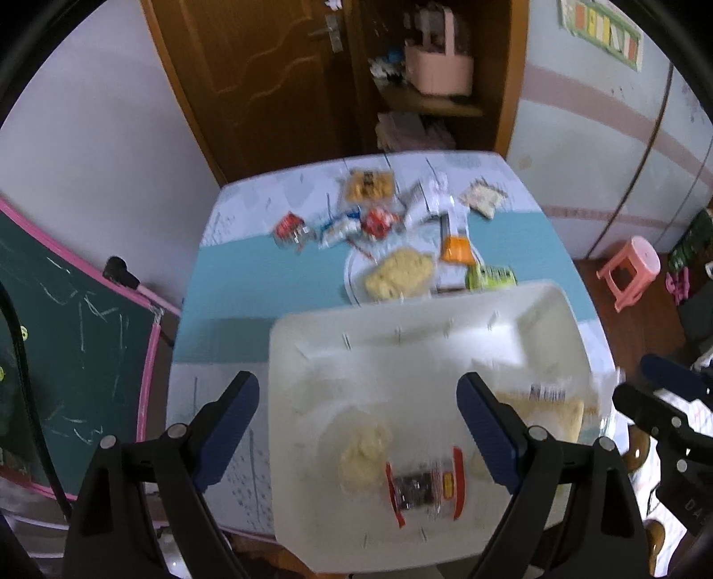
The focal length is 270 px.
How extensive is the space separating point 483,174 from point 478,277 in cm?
29.0

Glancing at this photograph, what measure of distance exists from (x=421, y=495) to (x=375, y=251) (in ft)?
1.09

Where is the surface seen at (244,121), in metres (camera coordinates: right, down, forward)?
(-0.553, -0.912, 1.082)

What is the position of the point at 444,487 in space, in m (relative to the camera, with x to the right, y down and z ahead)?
(0.095, 0.194, 0.229)

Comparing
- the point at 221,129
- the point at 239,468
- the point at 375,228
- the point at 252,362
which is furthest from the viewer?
the point at 221,129

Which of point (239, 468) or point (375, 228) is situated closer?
point (239, 468)

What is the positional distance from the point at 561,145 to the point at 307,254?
34.68 inches

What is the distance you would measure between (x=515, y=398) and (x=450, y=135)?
1.04 meters

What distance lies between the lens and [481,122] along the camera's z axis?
641mm

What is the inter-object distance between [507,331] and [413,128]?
0.98 m

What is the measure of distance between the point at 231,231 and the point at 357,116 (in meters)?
1.05

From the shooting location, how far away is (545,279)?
0.35 m

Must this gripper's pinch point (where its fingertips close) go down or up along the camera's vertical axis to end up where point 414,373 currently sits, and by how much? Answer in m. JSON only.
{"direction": "down", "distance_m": 0.048}

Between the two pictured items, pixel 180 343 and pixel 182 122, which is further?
pixel 182 122

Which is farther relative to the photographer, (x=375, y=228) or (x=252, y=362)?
(x=375, y=228)

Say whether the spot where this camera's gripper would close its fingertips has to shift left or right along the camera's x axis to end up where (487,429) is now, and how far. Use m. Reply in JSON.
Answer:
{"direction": "right", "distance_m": 0.047}

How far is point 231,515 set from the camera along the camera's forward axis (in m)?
0.24

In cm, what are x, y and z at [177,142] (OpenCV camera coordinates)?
(-85.2, -77.1, 94.6)

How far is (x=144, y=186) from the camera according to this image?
2.585 feet

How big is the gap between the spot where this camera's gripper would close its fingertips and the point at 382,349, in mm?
197

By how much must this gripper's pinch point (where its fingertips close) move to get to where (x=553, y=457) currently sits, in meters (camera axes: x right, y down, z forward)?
(0.058, 0.010, -0.076)

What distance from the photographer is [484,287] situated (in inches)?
12.93

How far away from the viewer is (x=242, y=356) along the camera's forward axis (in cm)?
34.5

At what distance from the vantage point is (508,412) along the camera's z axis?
0.260ft

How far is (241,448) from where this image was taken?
28.3cm

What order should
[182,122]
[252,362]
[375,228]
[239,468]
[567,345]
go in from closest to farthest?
1. [567,345]
2. [239,468]
3. [252,362]
4. [375,228]
5. [182,122]

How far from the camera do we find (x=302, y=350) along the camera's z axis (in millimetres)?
316
